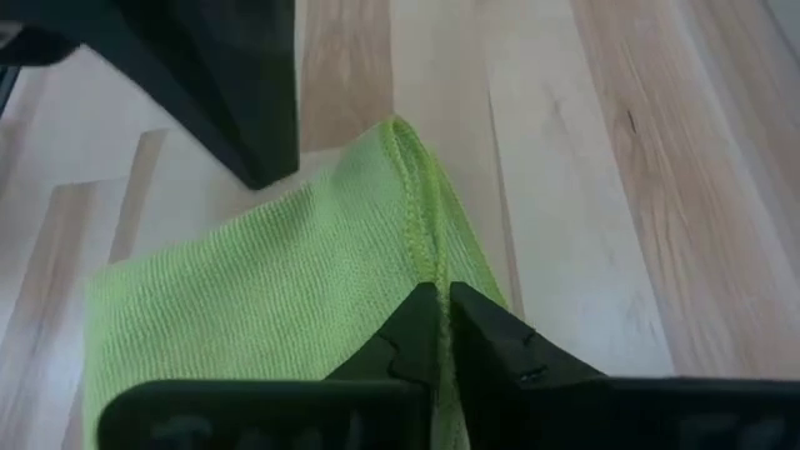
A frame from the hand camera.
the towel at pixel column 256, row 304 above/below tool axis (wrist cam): down by 2.2 cm
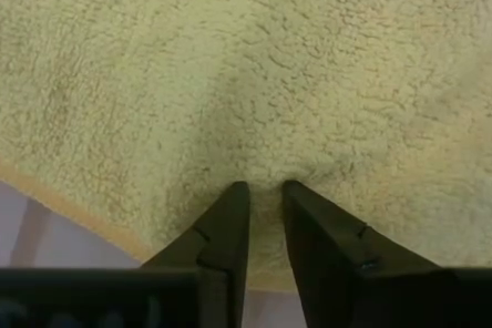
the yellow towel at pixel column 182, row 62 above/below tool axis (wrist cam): up by 3.7 cm
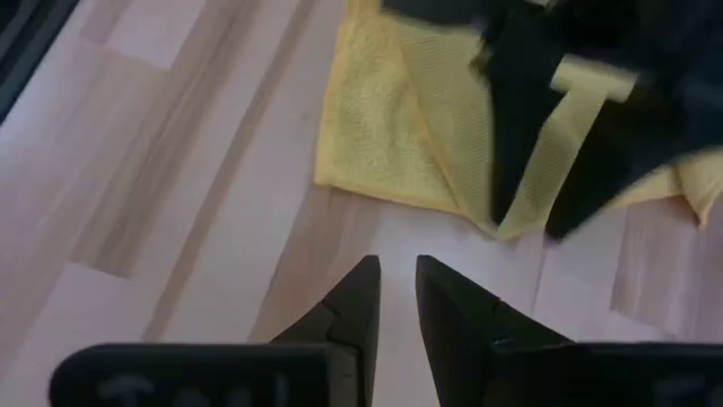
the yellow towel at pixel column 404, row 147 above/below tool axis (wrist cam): up by 1.6 cm
